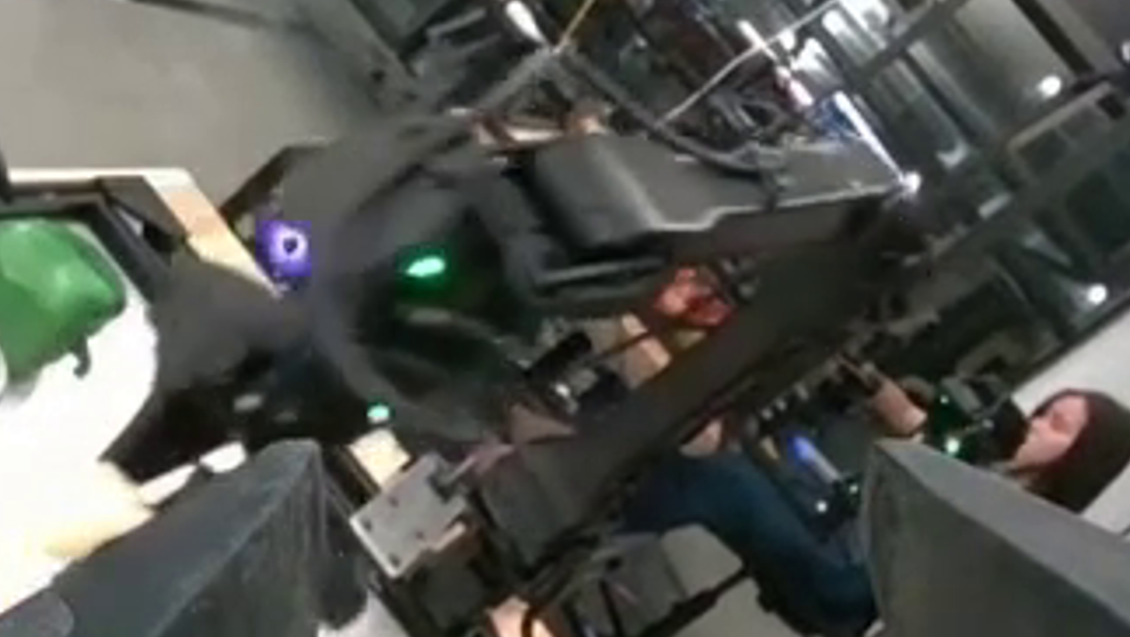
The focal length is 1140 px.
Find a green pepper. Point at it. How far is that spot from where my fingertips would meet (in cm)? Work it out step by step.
Where the fingertips would meet: pixel (595, 499), depth: about 11.0 cm
Green pepper: pixel (40, 278), depth: about 58.6 cm
Forward = object depth - fingertip depth = 58.6 - 11.0 = 47.6 cm
Right of the fingertips: about -24.3 cm
Down from the fingertips: about -3.1 cm
Straight-line distance = sqrt(forward^2 + right^2 + down^2) = sqrt(47.6^2 + (-24.3)^2 + (-3.1)^2) = 53.5 cm
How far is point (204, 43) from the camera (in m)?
3.64
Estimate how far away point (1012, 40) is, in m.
3.84
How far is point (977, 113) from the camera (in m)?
3.89
